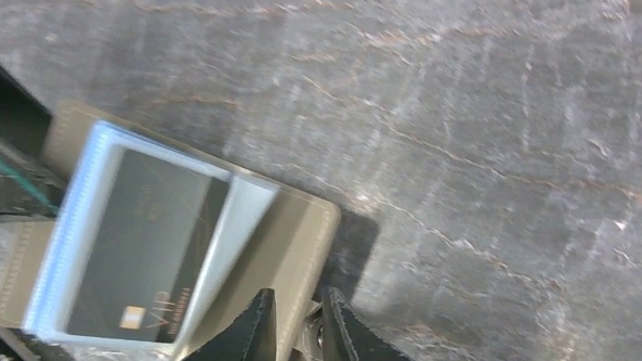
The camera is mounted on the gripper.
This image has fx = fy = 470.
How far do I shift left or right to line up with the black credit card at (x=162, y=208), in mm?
61 mm left

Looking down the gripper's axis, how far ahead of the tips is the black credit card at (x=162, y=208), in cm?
6.2 cm

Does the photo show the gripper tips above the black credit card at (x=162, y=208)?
no

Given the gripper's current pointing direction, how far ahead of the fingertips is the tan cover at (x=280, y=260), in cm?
4.6 cm

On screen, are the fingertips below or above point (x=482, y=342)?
above

